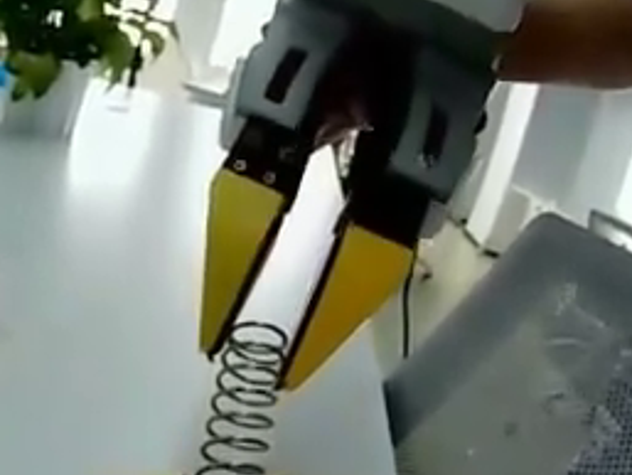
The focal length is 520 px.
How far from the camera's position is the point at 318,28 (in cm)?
17.2

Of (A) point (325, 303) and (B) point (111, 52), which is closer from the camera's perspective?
(A) point (325, 303)

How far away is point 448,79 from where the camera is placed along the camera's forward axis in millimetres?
174

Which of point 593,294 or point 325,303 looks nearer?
point 325,303

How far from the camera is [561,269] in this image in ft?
1.05

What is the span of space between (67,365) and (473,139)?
0.773 ft

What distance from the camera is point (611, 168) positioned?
379.3cm

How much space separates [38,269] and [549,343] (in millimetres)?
361

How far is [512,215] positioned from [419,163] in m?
4.61

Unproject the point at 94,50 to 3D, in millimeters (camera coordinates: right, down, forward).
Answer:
(-308, -276, 668)

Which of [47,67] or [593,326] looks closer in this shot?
[593,326]

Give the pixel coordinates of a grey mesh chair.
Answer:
(598,463)

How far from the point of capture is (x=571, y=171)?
13.603ft

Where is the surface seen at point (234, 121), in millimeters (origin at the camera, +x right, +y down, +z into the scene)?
(-24, -36, 155)

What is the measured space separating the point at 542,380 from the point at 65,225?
1.362ft

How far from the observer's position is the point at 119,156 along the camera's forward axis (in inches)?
30.12

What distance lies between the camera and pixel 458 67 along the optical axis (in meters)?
0.18

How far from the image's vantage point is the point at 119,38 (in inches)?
26.41

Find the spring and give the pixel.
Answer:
[237, 409]
